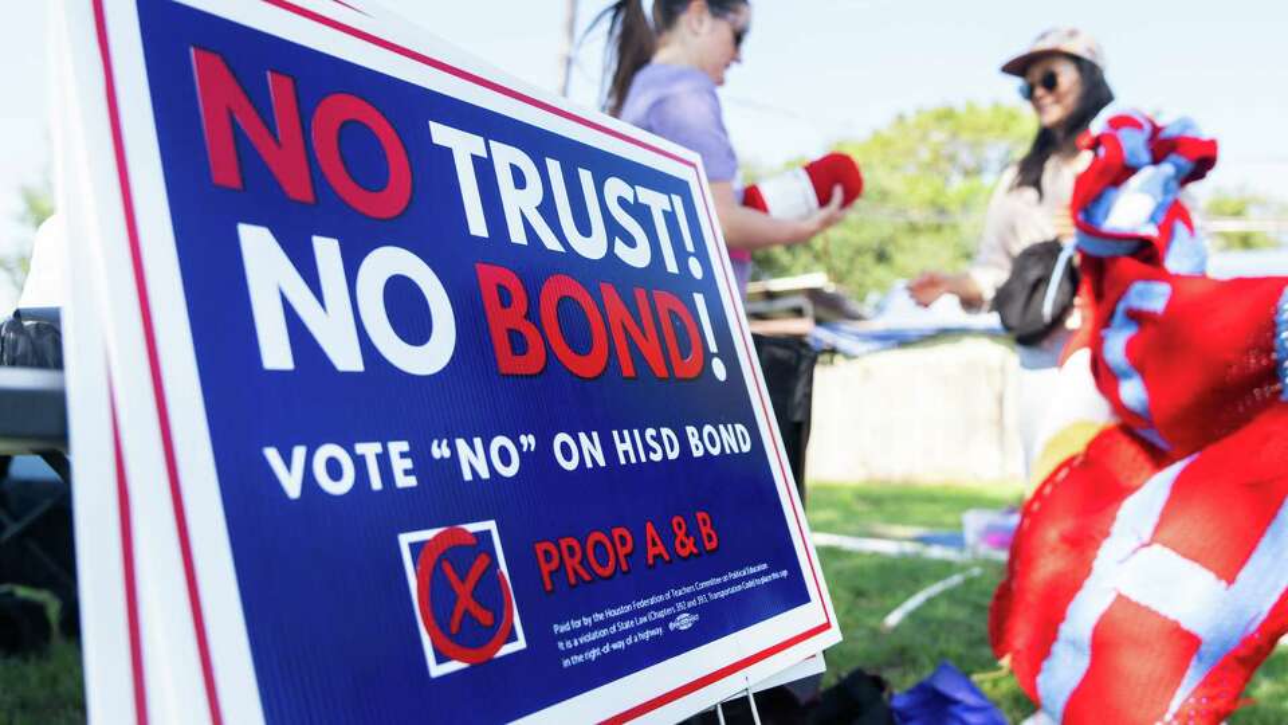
From one end to the other, the red fabric bundle seen at 807,188 is roughly 0.24m.
The scene depth at the beige top seen at 1024,219 is 3.49m.
Going straight from the lavender short-sleeve top seen at 686,125 to the red fabric bundle seen at 807,188 covers 0.30m.
The red fabric bundle seen at 807,188 has a depth from the camera of 2.99m.
